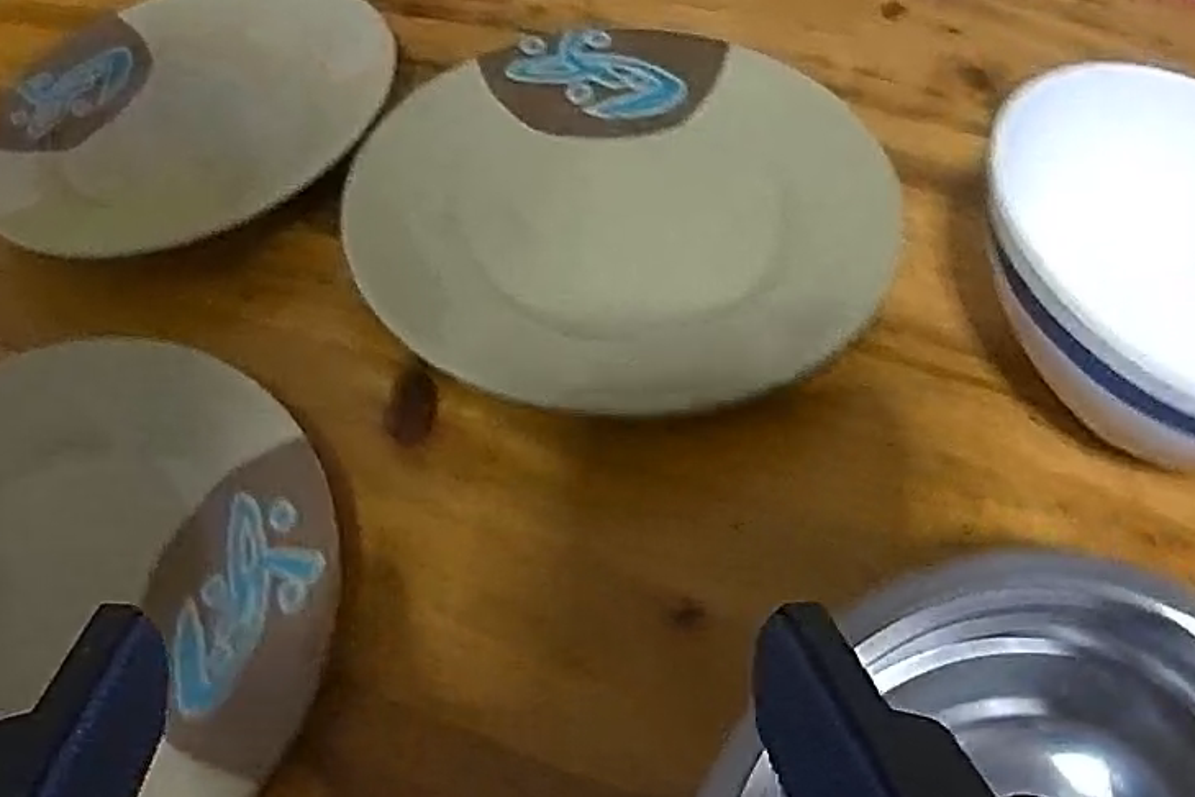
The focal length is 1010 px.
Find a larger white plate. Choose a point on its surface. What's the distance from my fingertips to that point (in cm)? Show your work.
Where the fingertips would meet: at (460, 631), depth ≈ 12.9 cm
Larger white plate: at (595, 220), depth ≈ 27.3 cm
Forward = object depth − fingertip depth = 27.3 − 12.9 = 14.4 cm
Right of the fingertips ≈ 3.8 cm
Down from the fingertips ≈ -7.3 cm
Straight-line distance = √(forward² + right² + down²) = √(14.4² + 3.8² + (-7.3)²) = 16.6 cm
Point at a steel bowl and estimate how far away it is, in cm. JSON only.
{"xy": [1095, 686], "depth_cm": 15.6}
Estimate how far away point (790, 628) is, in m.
0.102
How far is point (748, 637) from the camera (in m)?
0.200
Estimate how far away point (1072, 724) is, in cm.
16.0
